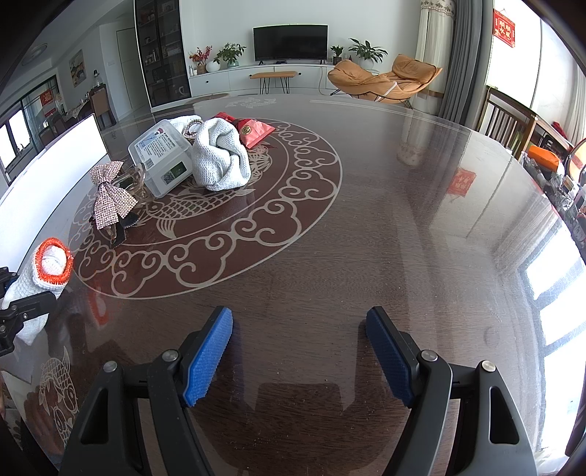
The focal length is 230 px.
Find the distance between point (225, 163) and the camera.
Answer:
17.6 cm
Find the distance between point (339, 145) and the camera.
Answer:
26.2 cm
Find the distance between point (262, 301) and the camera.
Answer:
13.5 cm
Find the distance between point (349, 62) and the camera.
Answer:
145.9 cm
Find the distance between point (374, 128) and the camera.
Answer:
31.2 cm
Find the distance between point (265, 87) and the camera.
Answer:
223.5 cm
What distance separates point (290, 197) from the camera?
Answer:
19.5 cm
